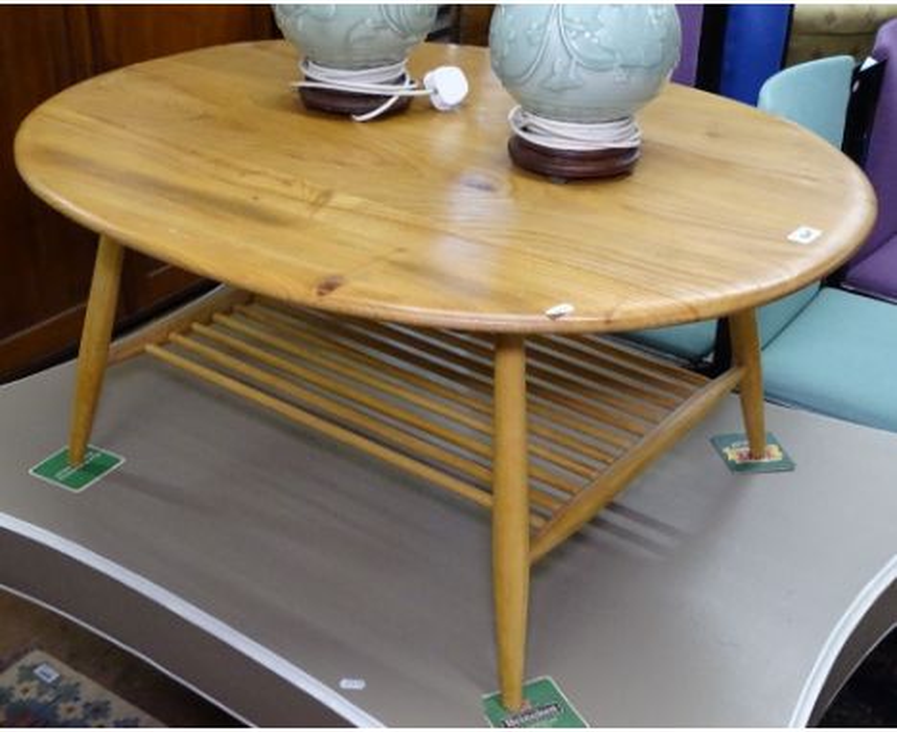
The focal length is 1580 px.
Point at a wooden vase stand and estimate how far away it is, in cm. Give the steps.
Position in the image: (572, 160)
Endpoints: (510, 156), (633, 165)
Size in the image = √((633 - 510)² + (165 - 156)²) = 123 px
Real size ≈ 14.0 cm
Distance from the camera = focal length · real size / size in the image = 1580 · 14.0 / 123 = 179.8 cm
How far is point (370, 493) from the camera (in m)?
2.090
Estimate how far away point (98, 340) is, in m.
1.999
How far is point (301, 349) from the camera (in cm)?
221.5
